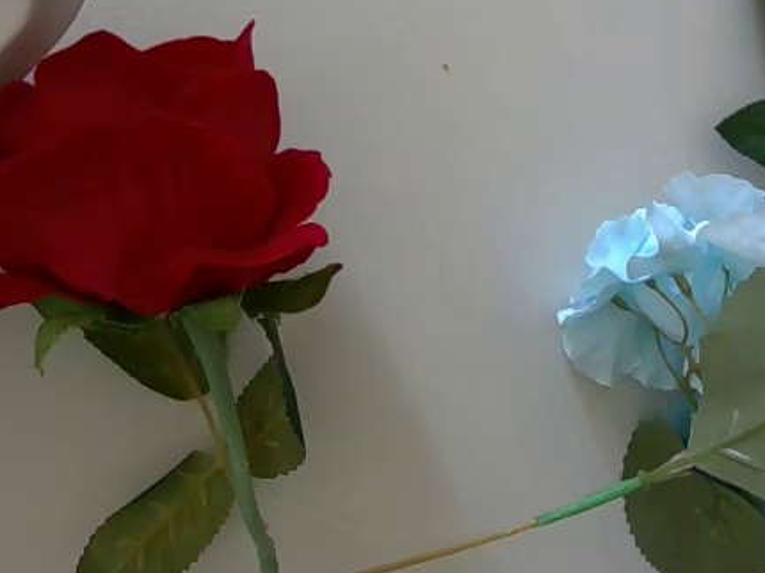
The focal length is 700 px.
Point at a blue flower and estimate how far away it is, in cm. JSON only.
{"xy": [650, 292], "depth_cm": 25.4}
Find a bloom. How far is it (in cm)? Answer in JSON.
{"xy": [164, 178], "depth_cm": 14.2}
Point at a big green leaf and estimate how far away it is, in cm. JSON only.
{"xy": [139, 550], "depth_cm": 20.7}
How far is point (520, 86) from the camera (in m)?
0.254
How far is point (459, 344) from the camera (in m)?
0.258
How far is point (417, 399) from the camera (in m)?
0.254
